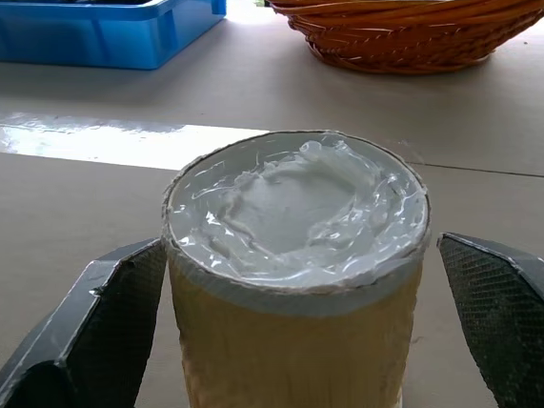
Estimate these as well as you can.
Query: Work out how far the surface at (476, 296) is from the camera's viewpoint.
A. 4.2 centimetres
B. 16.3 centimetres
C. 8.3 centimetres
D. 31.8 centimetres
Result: C
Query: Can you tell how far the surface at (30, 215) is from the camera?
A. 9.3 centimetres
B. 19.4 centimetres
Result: B
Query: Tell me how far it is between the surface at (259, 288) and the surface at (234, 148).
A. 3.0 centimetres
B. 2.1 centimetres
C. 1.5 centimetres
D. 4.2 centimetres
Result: D
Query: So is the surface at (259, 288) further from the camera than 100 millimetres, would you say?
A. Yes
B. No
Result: B
